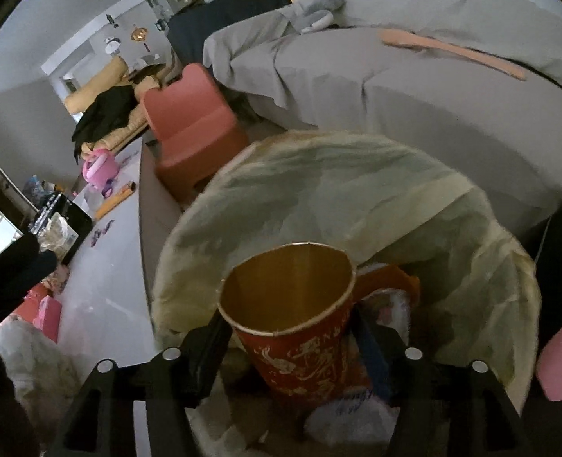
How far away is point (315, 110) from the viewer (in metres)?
0.68

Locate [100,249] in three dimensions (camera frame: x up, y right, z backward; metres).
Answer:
(-0.037, -0.397, -0.424)

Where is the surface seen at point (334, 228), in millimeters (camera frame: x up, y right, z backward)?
(0, 42, -186)

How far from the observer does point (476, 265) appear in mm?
102

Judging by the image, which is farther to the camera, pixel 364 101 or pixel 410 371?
pixel 364 101

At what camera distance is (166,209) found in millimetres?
649

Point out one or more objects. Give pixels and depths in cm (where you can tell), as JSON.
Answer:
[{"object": "lined trash bin", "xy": [331, 186], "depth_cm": 18.5}, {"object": "red paper cup", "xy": [299, 323]}]

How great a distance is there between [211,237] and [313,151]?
100 mm

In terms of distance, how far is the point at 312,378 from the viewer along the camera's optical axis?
3.66 inches

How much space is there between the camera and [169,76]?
8.138 feet

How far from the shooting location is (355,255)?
0.18 meters

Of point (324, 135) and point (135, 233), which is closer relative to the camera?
point (324, 135)

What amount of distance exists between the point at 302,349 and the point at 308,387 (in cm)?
3.2

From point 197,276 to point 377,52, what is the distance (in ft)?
2.37

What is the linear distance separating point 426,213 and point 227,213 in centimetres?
14.1

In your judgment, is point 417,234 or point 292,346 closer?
point 292,346

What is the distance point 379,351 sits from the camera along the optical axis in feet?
0.23

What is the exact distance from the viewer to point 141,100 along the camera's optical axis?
2.542 feet
